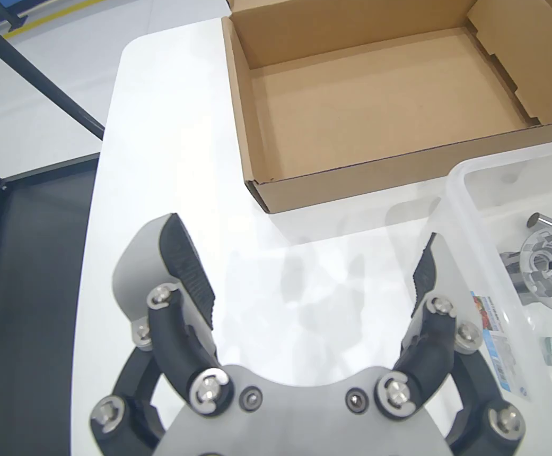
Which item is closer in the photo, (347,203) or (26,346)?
(347,203)

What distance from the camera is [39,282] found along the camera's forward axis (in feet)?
1.383

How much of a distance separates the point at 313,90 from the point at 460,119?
16.8 cm

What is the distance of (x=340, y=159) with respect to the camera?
0.861 ft

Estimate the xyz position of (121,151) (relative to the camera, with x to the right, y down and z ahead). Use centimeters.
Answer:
(-18.5, -9.1, 30.5)

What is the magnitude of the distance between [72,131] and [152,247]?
56.62 inches

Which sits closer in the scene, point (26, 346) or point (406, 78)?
point (406, 78)

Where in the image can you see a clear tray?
(485, 259)

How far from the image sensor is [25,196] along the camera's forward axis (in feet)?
1.695

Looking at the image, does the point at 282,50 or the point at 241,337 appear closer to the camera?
the point at 241,337

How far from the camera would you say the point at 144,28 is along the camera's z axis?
1299 mm

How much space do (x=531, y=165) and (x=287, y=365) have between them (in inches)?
9.25

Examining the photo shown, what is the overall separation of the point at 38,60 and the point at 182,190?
1.926 m

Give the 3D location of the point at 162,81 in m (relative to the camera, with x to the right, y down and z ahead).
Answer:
(-0.151, -0.194, 0.333)

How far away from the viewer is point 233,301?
231 millimetres

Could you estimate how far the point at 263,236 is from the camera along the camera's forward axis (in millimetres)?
246

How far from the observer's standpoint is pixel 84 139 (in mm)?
1111

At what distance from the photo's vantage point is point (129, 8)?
139.1 cm
